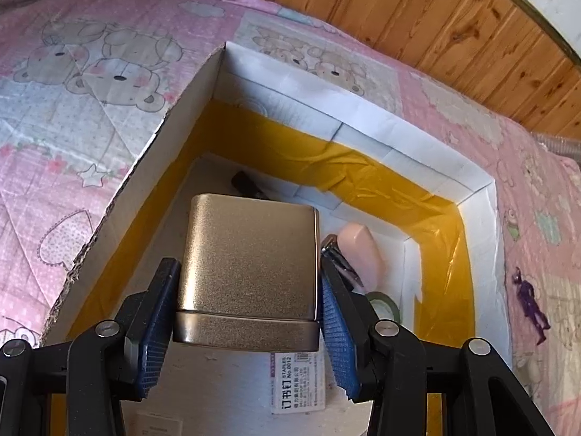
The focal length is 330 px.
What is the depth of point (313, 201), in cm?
28.5
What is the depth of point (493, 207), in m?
0.188
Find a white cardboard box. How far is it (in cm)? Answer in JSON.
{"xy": [479, 201], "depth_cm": 20.5}
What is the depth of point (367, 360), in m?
0.068
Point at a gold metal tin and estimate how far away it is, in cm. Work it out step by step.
Location: (249, 254)
Edge pixels: (180, 267), (319, 282)
Apparent size = sqrt((319 - 180)^2 + (282 - 267)^2) = 140 px
Real size: about 4.7 cm
Distance = focal length * real size / apparent size = 330 * 4.7 / 140 = 11.1 cm
